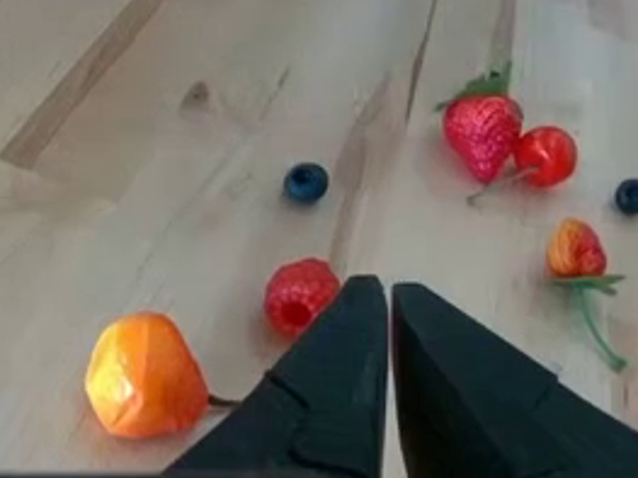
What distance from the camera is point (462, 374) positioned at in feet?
0.257

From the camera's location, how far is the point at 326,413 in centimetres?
6.9

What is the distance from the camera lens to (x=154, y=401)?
200 mm

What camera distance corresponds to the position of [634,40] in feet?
1.438

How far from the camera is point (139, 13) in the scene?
0.331m

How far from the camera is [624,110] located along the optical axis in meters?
0.391

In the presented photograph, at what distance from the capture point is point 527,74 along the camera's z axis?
0.389 metres

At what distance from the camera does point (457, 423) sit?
75 millimetres

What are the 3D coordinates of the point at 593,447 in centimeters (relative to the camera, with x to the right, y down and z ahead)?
(2.2, 1.6, 6.3)

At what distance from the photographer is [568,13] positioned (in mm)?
437

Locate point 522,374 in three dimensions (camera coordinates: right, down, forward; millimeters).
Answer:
(20, 13, 78)

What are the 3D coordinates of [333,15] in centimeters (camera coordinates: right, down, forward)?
(0.7, -10.9, 37.6)
